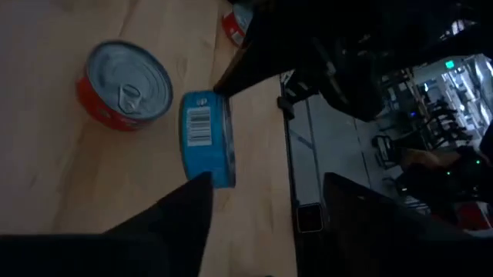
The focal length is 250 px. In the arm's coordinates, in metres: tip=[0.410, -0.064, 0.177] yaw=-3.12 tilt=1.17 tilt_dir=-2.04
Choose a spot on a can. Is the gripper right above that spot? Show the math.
Can: at (124, 85)
Spot straight below the gripper: (104, 243)
Offset right in the picture: about -0.038 m (measured parallel to the ground, though from here the point appears right of the landing spot)
Offset up in the picture: about 0.131 m
Picture right, in the arm's axes = (cos(yaw), sin(yaw)) = (cos(-3.12), sin(-3.12)) = (-1.000, -0.022)
Picture up, in the arm's axes = (-sin(yaw), cos(yaw)) = (0.022, -1.000)
Move = offset right * picture right + offset up * picture up = -0.038 * (-1.000, -0.022) + 0.131 * (0.022, -1.000) = (0.041, -0.130) m
Target = tip + move = (0.410, -0.064) + (0.041, -0.130) = (0.451, -0.194) m
Length of the move = sqrt(0.041^2 + (-0.130)^2) = 0.136 m
Lined up (within 0.02 m)? 0.136 >= 0.02, so no
